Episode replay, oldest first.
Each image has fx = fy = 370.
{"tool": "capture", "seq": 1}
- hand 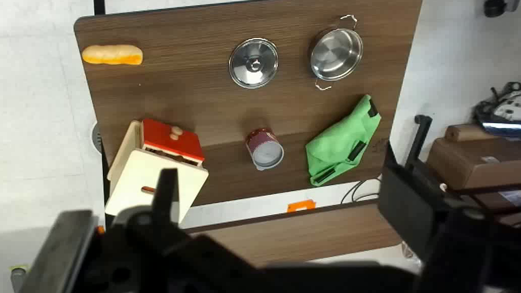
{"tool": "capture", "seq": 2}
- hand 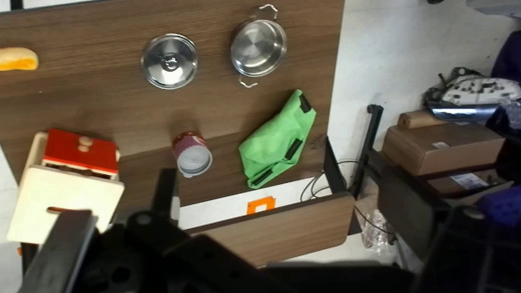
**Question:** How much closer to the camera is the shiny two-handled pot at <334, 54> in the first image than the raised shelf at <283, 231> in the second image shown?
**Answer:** 18.5 cm

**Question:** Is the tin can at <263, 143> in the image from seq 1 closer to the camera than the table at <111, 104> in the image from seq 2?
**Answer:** No

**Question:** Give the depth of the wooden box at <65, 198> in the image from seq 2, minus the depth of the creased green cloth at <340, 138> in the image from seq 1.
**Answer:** -20.0 cm

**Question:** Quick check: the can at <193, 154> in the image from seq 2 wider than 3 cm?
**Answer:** Yes

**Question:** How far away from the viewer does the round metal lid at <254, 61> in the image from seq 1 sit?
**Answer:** About 70.3 cm

